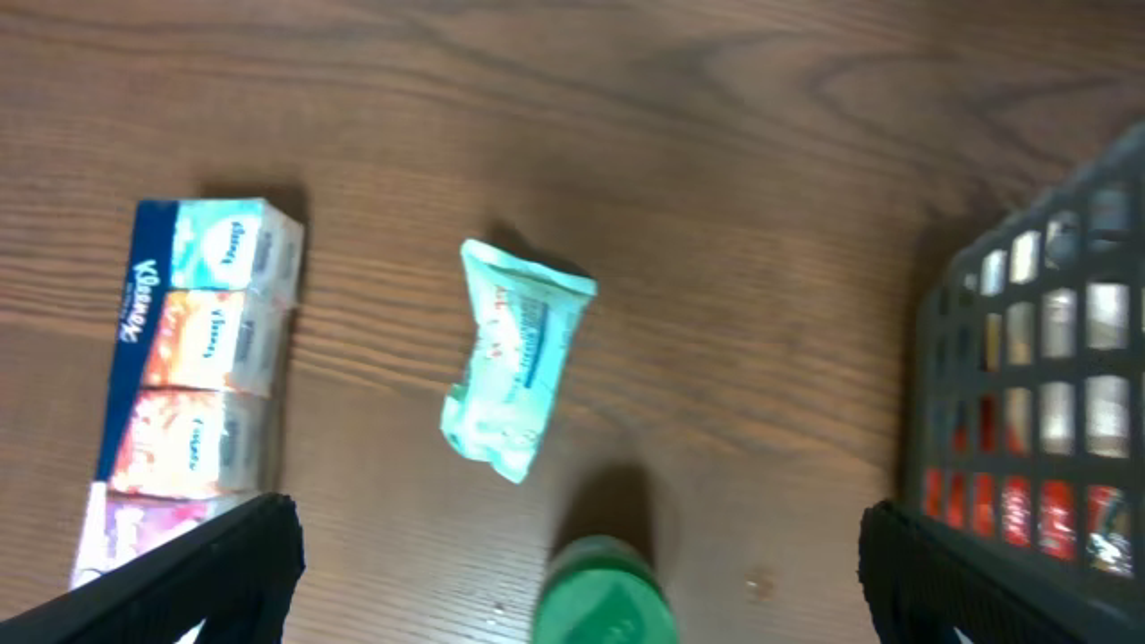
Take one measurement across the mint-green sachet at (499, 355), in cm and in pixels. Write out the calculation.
Actual size: about 11.4 cm
Edge pixels: (465, 456), (531, 262)
Size in the image = sqrt((531 - 465)^2 + (456 - 262)^2) = 205 px
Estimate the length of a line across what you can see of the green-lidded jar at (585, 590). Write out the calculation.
Actual size: about 5.3 cm
Edge pixels: (542, 590), (661, 590)
Size in the image = 661 - 542 = 119 px
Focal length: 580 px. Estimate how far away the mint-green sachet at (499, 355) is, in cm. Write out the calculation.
Depth = focal length * actual size / size in the image = 580 * 11.4 / 205 = 32.3 cm
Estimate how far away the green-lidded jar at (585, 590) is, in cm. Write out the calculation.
Depth = focal length * actual size / size in the image = 580 * 5.3 / 119 = 25.8 cm
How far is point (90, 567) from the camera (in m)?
0.28
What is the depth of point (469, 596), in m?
0.34
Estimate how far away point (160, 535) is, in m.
0.29
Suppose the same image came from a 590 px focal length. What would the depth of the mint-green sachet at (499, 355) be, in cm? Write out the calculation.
Depth = focal length * actual size / size in the image = 590 * 11.4 / 205 = 32.8 cm
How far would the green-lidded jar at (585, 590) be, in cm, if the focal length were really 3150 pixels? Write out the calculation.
Depth = focal length * actual size / size in the image = 3150 * 5.3 / 119 = 140.3 cm
